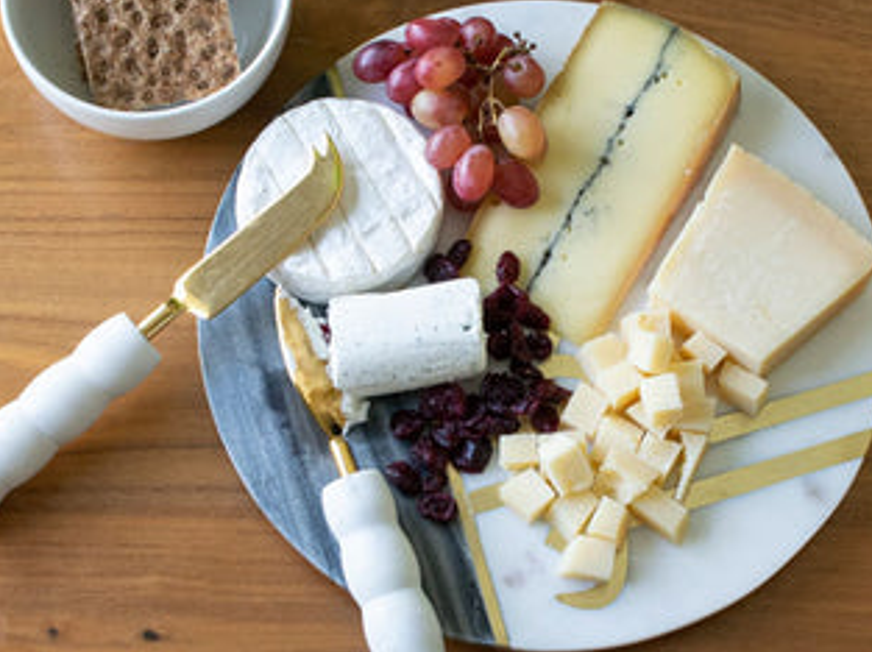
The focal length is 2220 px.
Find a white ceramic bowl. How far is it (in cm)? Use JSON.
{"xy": [57, 26], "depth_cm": 100.0}
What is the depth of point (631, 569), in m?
0.933
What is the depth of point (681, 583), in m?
0.930
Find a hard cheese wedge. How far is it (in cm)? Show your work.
Position in the image: (611, 165)
Endpoints: (541, 305), (675, 26)
Size in the image = √((675 − 541)² + (305 − 26)²) = 310 px
Real size ≈ 13.8 cm
Depth = focal length × real size / size in the image = 2220 × 13.8 / 310 = 98.8 cm
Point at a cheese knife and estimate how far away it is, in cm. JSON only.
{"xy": [115, 358], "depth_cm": 93.1}
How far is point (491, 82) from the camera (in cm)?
99.4
